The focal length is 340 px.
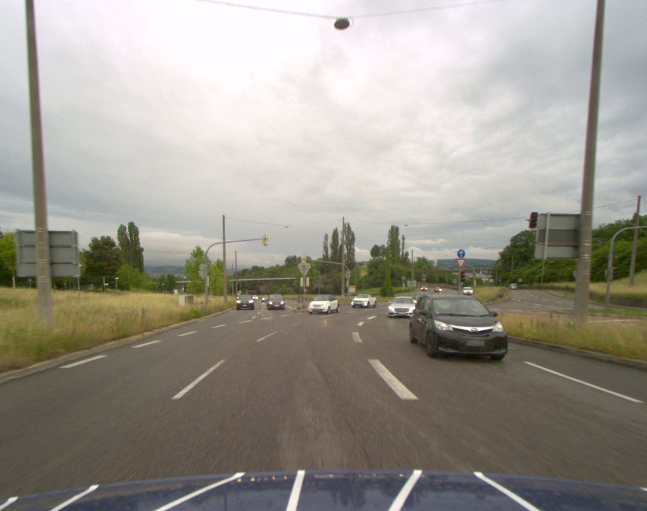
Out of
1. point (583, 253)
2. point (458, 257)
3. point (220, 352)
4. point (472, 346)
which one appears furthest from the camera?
point (458, 257)

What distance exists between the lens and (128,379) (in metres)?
6.52

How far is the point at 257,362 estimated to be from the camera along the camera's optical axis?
8103mm

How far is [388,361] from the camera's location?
8433mm

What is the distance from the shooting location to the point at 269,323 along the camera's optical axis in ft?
61.8

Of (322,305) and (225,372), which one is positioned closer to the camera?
(225,372)

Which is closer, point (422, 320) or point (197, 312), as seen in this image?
point (422, 320)

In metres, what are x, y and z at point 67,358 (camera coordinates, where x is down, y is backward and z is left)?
(2.64, -8.22, 6.62)

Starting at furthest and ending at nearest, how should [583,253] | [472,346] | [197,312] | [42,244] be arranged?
[197,312], [583,253], [42,244], [472,346]

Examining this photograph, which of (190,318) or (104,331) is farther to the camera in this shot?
(190,318)

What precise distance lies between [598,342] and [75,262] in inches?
621

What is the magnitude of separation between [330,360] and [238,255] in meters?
66.8

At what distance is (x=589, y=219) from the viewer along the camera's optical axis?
40.8 ft

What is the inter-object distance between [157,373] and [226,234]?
3513 centimetres

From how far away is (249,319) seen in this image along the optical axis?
73.5 feet

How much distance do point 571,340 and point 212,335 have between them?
40.2 ft

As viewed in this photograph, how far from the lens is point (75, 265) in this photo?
1098 centimetres

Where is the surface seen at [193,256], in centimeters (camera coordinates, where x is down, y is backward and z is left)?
(20, -4652, 1798)

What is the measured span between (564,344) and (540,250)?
11.5ft

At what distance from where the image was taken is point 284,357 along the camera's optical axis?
28.4ft

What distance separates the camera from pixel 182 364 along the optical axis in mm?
7854

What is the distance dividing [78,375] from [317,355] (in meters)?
5.69

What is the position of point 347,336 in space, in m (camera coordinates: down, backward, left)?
(3.21, -13.36, -0.90)
